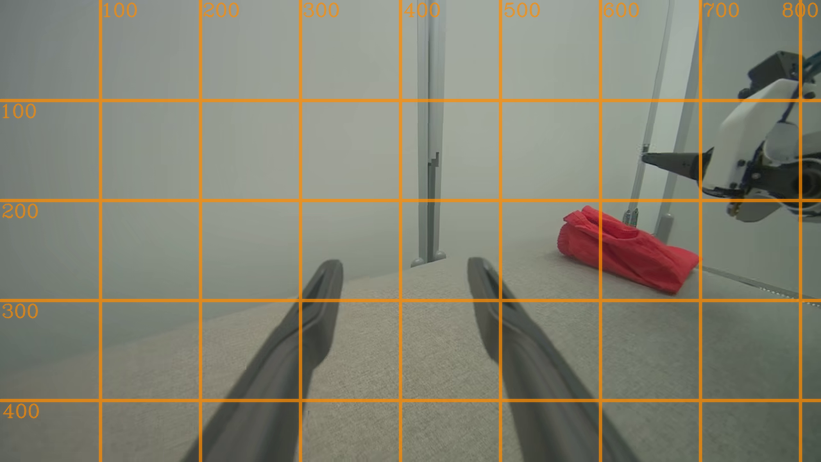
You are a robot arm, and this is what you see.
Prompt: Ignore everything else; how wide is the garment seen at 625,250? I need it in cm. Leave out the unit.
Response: 6.4

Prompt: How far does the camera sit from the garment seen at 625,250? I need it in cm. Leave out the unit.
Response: 38.2

